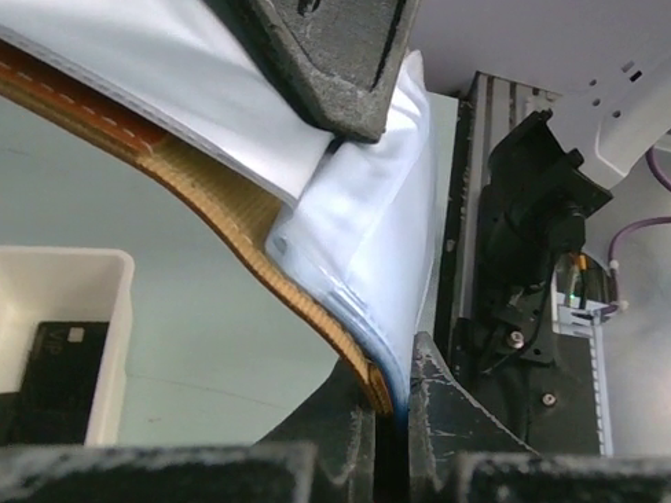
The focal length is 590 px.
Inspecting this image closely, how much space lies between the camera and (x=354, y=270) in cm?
9.3

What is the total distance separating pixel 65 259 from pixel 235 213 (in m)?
0.368

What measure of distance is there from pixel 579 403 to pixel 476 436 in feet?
1.369

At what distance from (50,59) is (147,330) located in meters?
0.403

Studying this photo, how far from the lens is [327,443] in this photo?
0.080 m

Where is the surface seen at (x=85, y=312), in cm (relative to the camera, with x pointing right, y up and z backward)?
(-17.8, -4.5, -44.7)

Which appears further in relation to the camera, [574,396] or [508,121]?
[508,121]

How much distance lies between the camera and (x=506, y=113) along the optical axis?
691 mm

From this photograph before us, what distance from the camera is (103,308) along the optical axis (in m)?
0.446

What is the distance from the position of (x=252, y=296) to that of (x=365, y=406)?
398 millimetres

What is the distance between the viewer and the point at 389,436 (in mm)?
90

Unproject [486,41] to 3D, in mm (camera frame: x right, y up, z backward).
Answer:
(182, 252, -703)

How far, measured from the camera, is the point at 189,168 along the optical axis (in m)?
0.086

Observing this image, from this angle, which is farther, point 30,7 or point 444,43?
point 444,43

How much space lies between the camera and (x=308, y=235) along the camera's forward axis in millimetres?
91

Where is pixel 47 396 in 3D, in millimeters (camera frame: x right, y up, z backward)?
(-186, -95, -405)

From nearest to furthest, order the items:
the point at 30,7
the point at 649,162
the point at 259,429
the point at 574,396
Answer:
the point at 30,7, the point at 259,429, the point at 574,396, the point at 649,162

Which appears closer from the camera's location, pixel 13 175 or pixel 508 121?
pixel 13 175

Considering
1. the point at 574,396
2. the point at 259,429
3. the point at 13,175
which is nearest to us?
the point at 259,429

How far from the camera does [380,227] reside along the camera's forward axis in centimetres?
10.1

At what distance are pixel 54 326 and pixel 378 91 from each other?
1.272ft

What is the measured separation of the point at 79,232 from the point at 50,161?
91mm

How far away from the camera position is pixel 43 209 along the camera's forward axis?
520 millimetres
